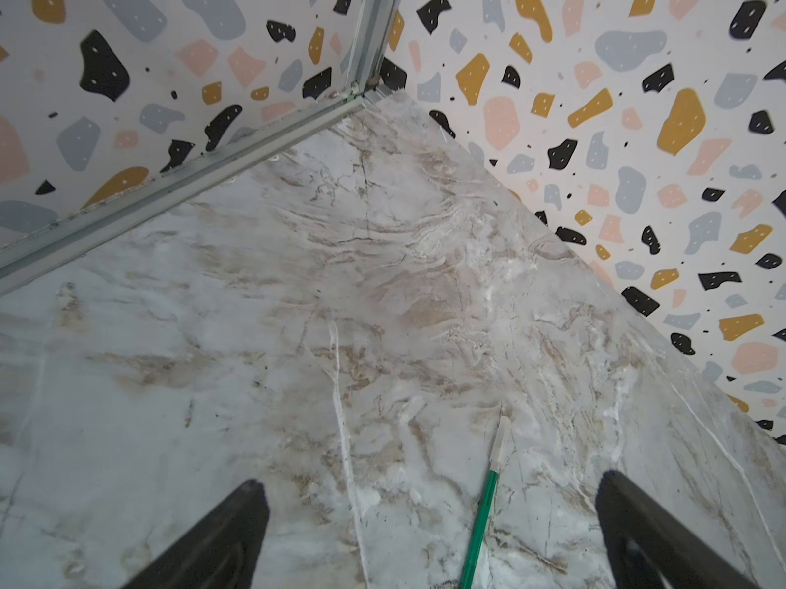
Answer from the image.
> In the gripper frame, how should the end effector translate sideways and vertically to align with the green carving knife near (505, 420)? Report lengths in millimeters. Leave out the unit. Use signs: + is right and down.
[75, 144]
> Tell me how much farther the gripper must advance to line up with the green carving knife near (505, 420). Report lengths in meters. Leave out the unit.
0.172
